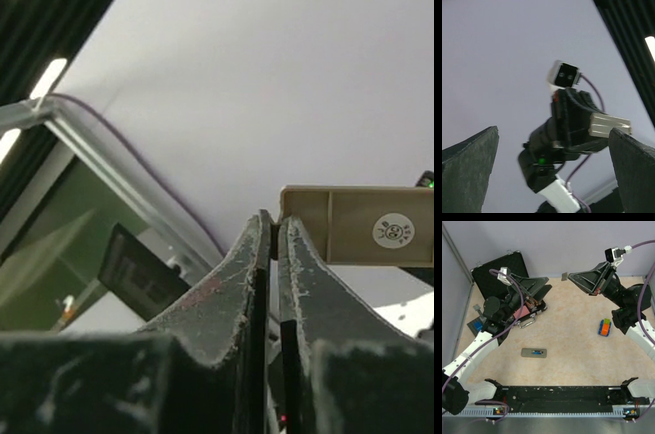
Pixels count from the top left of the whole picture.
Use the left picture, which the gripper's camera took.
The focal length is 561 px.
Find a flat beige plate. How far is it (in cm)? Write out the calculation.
Pixel: (385, 226)
Edge pixels: (387, 264), (388, 187)
Span in the image = √((388 - 387)² + (264 - 187)²) = 77 px
Actual span ≈ 2.2 cm
Distance from the camera = focal length · actual span / span in the image = 561 · 2.2 / 77 = 16.0 cm
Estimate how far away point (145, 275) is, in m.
0.849
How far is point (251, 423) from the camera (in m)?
0.057
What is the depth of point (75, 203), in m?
3.941
